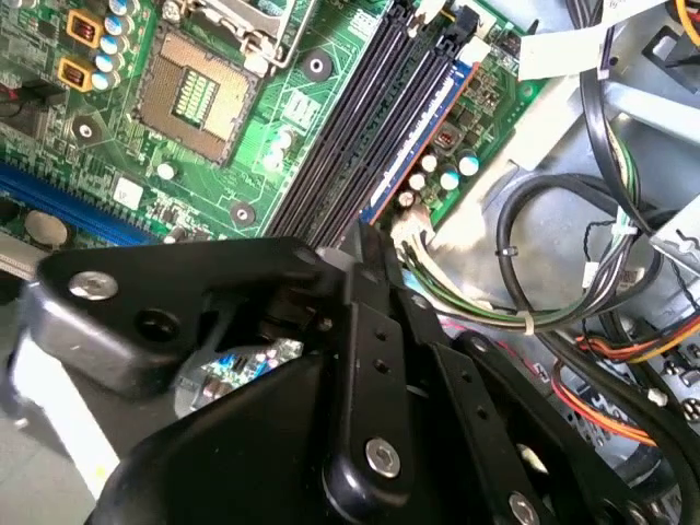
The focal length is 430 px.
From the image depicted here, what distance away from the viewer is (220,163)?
19.0 cm

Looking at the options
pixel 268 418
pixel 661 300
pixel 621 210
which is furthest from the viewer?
pixel 661 300

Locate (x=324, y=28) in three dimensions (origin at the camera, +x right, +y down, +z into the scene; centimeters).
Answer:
(-0.9, -8.9, 16.4)

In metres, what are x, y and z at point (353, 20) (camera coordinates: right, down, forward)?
(0.002, -0.091, 0.162)

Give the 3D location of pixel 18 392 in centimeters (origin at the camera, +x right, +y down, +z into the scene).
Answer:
(-5.6, 2.2, 7.3)

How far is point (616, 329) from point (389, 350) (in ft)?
0.499

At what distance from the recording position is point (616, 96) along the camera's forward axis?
14.4 cm

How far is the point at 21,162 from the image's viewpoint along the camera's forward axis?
0.200 metres

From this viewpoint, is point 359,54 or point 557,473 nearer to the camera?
point 557,473

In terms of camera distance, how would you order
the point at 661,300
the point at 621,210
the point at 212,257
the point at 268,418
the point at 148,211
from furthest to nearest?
the point at 661,300, the point at 148,211, the point at 621,210, the point at 212,257, the point at 268,418

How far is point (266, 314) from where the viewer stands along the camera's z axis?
10.6cm

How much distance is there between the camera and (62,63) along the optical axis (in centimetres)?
16.9

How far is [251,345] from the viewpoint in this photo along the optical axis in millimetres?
104

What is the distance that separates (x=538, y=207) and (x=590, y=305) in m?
0.063

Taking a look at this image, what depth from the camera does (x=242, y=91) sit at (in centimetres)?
17.6

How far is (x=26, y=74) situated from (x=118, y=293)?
0.168 metres

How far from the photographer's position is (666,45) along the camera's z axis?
0.533ft

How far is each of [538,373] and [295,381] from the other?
0.215 m

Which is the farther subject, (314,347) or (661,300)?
(661,300)

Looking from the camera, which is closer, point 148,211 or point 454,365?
point 454,365

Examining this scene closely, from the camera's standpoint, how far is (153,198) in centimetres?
20.5

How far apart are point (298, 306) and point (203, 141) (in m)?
0.113
